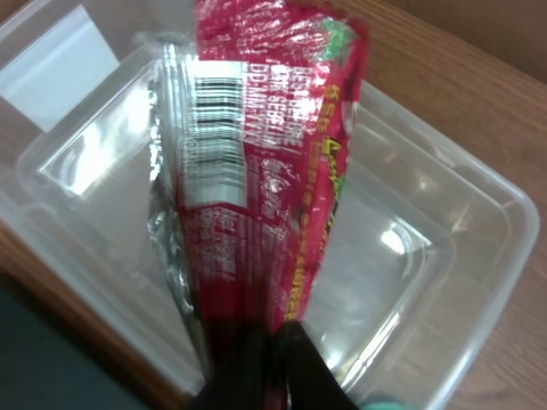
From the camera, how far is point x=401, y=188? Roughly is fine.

~28 cm

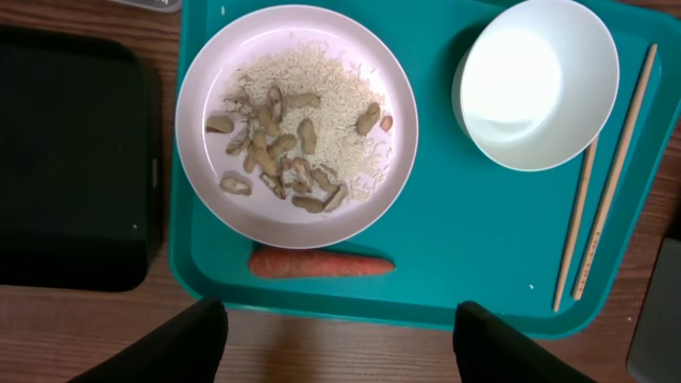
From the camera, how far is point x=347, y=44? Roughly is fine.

~26 cm

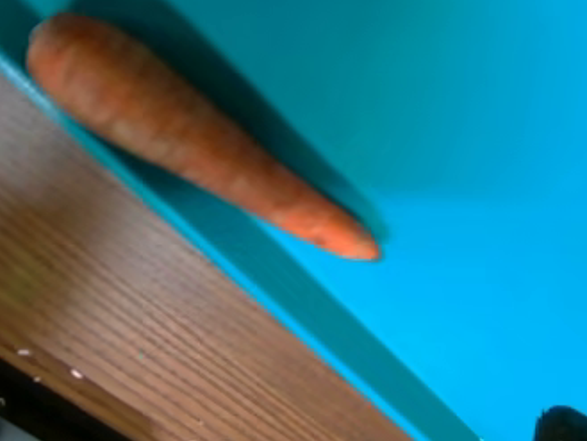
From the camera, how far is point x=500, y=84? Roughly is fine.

~18 cm

